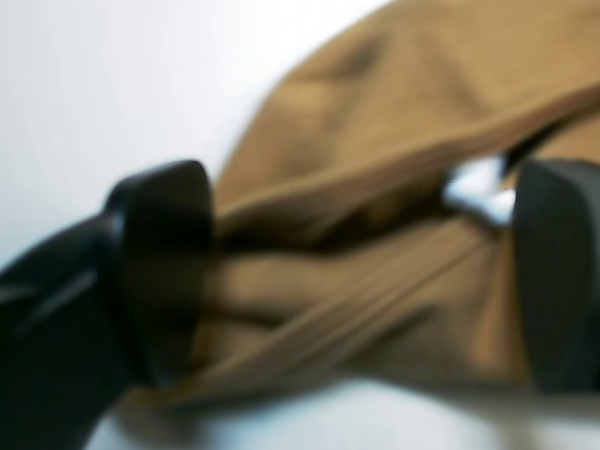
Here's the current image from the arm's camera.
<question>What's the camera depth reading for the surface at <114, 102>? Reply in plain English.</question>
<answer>Depth: 17.7 cm.</answer>
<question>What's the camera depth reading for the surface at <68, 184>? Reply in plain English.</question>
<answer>Depth: 17.5 cm.</answer>
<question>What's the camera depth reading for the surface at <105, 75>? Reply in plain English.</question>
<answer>Depth: 17.8 cm.</answer>
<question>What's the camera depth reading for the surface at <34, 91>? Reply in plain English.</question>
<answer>Depth: 18.0 cm.</answer>
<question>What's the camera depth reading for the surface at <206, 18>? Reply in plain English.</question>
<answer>Depth: 17.8 cm.</answer>
